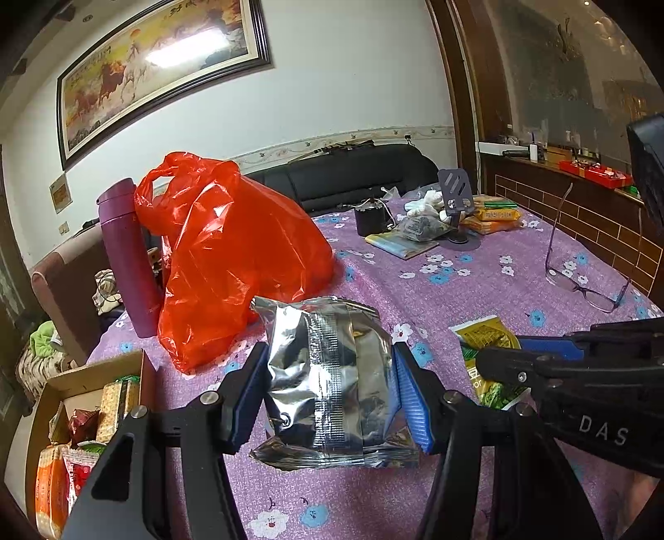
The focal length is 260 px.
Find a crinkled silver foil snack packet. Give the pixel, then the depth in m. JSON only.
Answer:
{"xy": [332, 374], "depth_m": 0.098}

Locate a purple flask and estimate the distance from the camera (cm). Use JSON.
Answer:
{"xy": [125, 258], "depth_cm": 26.2}

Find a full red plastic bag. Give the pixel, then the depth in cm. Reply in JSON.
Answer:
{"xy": [233, 258], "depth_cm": 25.1}

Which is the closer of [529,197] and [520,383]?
[520,383]

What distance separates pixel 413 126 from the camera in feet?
4.796

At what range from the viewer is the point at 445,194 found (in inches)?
14.53

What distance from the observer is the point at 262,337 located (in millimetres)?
273

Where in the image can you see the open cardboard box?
(95, 374)

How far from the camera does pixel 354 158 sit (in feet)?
4.558

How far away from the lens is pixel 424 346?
204 millimetres

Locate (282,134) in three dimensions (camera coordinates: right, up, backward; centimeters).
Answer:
(-30.9, 91.5, -140.8)

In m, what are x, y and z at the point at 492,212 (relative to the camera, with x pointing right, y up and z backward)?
(0.292, 0.121, -0.384)

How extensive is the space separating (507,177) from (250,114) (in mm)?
1519

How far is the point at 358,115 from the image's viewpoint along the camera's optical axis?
1.400 metres

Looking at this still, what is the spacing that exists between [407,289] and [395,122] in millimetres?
1594

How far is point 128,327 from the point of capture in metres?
0.323

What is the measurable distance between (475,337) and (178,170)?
32.3cm

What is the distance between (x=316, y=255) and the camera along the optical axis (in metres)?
0.317

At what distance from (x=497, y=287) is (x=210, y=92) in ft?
5.901

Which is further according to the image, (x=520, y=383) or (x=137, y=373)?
(x=137, y=373)

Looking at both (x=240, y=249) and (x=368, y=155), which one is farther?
(x=368, y=155)
